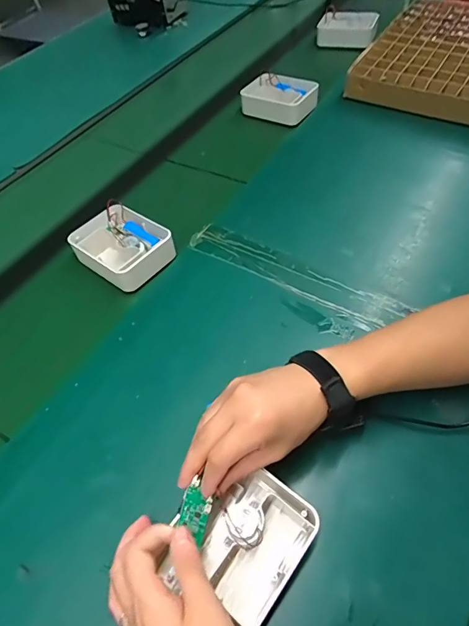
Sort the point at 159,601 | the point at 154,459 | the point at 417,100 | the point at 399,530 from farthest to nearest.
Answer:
the point at 417,100 > the point at 154,459 > the point at 399,530 > the point at 159,601

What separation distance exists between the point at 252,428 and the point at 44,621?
9.54 inches

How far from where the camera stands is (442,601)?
0.347 m

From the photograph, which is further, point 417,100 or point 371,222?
point 417,100

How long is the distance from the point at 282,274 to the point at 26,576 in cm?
41.8

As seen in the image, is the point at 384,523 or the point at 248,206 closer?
the point at 384,523

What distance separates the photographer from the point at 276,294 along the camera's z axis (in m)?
0.533

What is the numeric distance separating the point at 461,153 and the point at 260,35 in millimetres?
790

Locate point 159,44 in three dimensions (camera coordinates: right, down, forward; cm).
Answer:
(-19.4, -69.1, 107.3)

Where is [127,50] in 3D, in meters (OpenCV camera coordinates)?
(-0.270, -0.662, 1.053)

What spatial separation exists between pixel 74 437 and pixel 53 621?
157 millimetres

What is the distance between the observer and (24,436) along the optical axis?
1.472 ft

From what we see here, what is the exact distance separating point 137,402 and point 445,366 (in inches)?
12.37

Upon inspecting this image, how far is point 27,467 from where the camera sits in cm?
42.5

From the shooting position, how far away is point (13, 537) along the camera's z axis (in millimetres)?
387

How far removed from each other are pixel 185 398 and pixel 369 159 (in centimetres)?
48.8

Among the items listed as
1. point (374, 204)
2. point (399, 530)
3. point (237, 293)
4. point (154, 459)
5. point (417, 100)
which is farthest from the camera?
point (417, 100)

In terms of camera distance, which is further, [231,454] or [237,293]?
[237,293]

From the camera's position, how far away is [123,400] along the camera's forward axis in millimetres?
458

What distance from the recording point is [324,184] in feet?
2.115

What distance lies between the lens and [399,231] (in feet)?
1.890

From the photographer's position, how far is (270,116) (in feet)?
2.559

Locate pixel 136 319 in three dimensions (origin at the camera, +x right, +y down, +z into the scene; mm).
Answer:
(-123, 8, 526)
